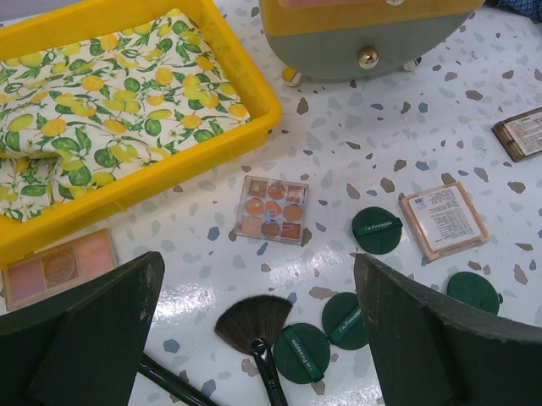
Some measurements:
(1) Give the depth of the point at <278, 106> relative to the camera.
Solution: 33.0 centimeters
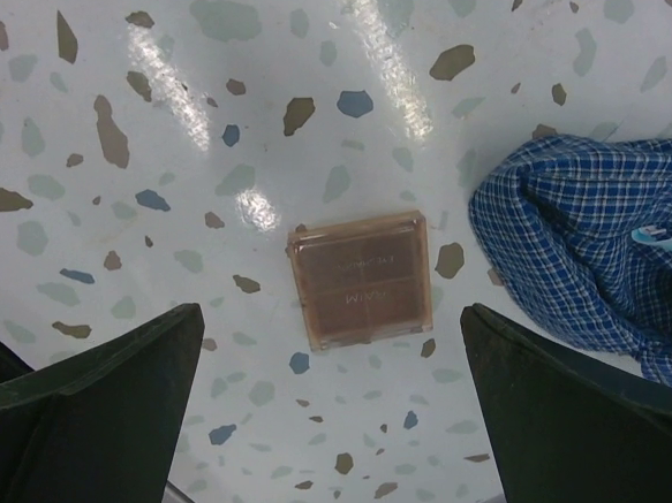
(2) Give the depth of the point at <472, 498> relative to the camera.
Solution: 33.4 centimeters
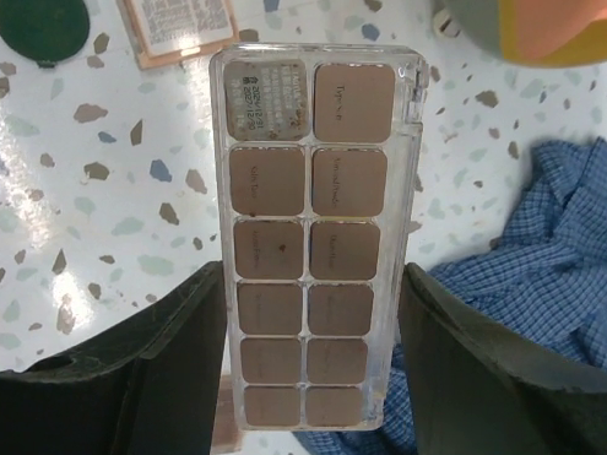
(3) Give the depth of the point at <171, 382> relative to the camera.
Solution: 8.9 centimeters
